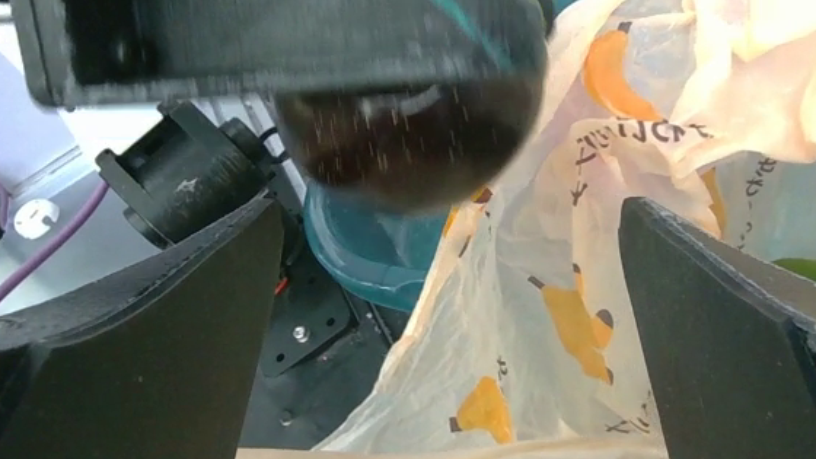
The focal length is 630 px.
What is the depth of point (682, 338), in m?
0.111
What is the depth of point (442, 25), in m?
0.109
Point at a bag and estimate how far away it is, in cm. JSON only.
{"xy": [671, 28], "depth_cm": 22.5}
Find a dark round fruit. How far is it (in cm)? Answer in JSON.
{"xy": [414, 144], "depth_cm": 13.1}
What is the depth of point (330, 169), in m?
0.137
